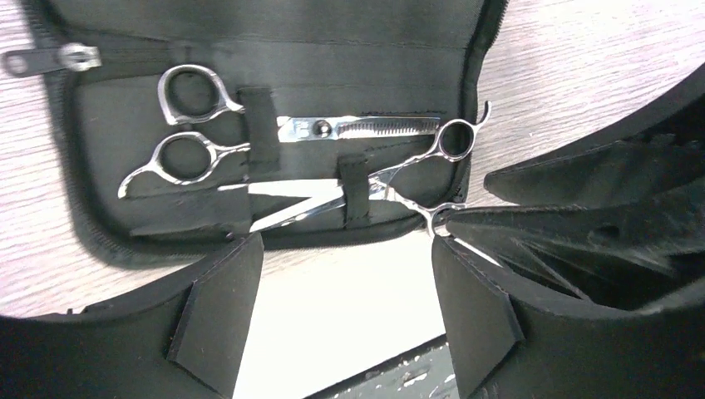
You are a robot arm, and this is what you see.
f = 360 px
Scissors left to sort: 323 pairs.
1. Is the case @ (274, 41) beyond where the jaws end up after a 200 mm advance along their pointing direction?
no
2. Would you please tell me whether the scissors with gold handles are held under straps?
Yes, but their handles are silver, not gold.
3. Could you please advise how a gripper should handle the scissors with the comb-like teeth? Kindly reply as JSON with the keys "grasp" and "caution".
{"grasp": "Hold them closed by the finger loops and slide them gently out of the strap", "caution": "Keep clear of the sharp blades and do not bend the fine teeth"}
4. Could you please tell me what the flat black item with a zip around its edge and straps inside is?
It is an open zip-up case for holding tools.
5. Please report the left/right offset of the case @ (274, 41) from the gripper. Report lengths in millimetres.
35 to the left
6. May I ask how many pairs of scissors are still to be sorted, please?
323 pairs
